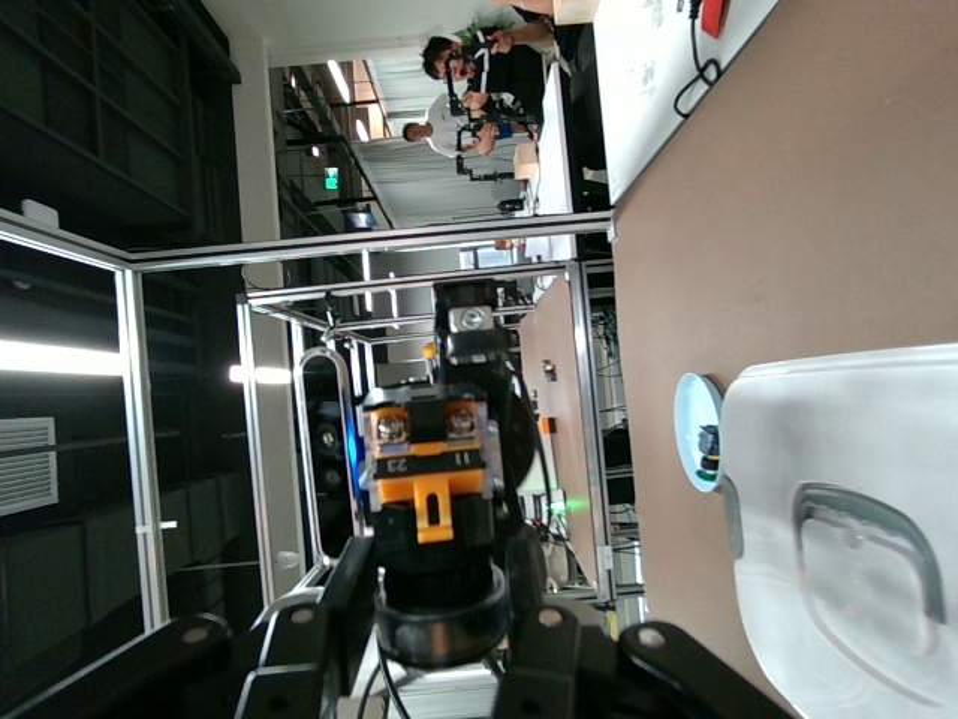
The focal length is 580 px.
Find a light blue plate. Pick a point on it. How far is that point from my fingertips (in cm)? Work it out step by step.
Where the fingertips would meet: pixel (444, 573), depth ≈ 16.4 cm
Light blue plate: pixel (696, 411), depth ≈ 88.9 cm
Forward = object depth - fingertip depth = 88.9 - 16.4 = 72.5 cm
Right of the fingertips ≈ 33.9 cm
Down from the fingertips ≈ 1.6 cm
Straight-line distance = √(forward² + right² + down²) = √(72.5² + 33.9² + 1.6²) = 80.1 cm
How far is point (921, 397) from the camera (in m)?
0.246
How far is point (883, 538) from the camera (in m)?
0.275
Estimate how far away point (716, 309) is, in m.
0.842
